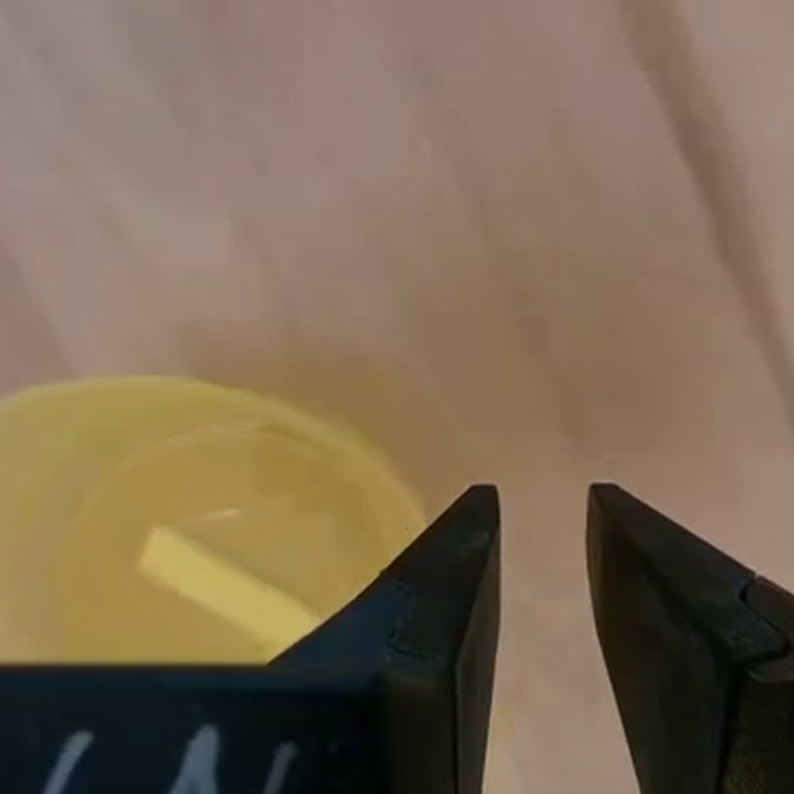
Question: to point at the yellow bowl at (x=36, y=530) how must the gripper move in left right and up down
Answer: 4.3 inches to the left, 1.0 inches down

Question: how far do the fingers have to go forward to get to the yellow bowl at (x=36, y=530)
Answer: approx. 1.6 inches

